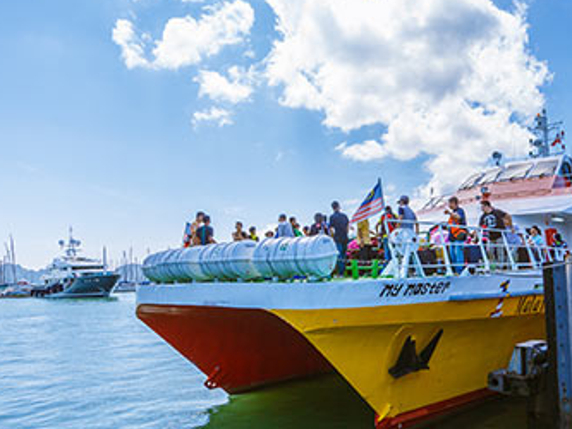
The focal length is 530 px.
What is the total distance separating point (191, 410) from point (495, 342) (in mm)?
6777

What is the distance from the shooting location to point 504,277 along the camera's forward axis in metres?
8.01

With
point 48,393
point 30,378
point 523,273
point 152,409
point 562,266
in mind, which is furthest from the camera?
point 30,378

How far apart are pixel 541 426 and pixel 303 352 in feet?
19.8

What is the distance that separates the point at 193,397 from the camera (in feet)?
44.2

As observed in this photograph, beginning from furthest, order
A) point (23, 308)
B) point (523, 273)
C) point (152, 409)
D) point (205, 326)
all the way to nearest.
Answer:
point (23, 308) → point (152, 409) → point (205, 326) → point (523, 273)

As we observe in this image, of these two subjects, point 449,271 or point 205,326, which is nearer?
point 449,271

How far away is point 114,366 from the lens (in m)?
20.4

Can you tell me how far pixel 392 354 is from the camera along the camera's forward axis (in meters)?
7.16

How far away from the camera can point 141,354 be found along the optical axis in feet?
78.3

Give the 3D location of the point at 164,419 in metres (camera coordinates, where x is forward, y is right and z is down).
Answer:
(11.40, -2.38, 4.24)

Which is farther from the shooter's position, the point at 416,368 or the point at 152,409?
the point at 152,409

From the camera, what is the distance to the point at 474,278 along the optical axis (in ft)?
24.7

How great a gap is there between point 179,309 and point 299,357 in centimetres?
460

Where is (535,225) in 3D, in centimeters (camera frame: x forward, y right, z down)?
(1342, 679, 28)

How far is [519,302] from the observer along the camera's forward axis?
8492 millimetres

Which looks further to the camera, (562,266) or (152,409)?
(152,409)

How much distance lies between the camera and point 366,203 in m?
8.37

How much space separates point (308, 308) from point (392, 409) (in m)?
2.29

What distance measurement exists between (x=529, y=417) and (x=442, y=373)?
6.15 feet

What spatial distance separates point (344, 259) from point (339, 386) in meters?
4.59

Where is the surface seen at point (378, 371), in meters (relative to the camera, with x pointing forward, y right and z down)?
(7.13, 1.31, 2.19)

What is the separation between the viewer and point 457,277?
23.9 ft
